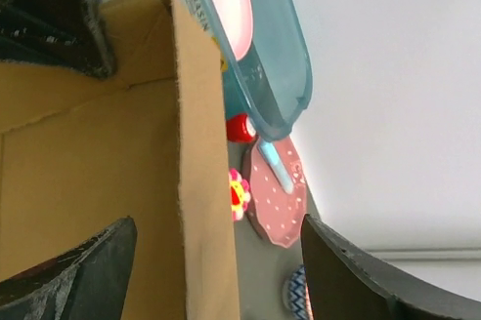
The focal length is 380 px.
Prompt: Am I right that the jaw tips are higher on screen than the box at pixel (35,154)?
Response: no

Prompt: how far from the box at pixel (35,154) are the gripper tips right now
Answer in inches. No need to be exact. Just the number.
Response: 7

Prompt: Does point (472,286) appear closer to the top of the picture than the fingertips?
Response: no

